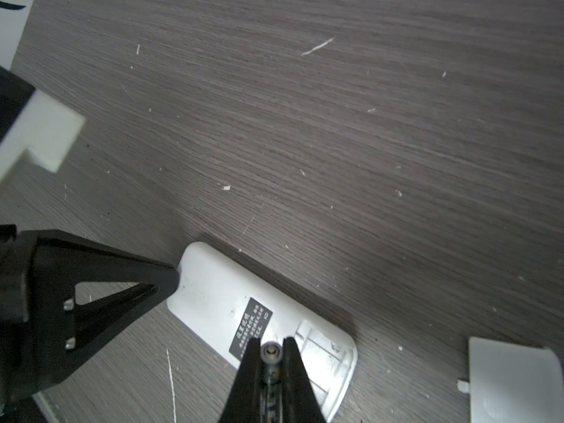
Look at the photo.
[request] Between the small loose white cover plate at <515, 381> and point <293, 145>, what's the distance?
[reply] approx. 16.8 cm
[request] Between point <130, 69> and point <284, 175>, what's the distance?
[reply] approx. 20.2 cm
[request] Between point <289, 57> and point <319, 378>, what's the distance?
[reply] approx. 20.4 cm
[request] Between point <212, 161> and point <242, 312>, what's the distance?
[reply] approx. 11.2 cm
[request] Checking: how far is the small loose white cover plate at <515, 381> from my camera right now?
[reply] approx. 11.7 cm
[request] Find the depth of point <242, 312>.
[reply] approx. 15.1 cm
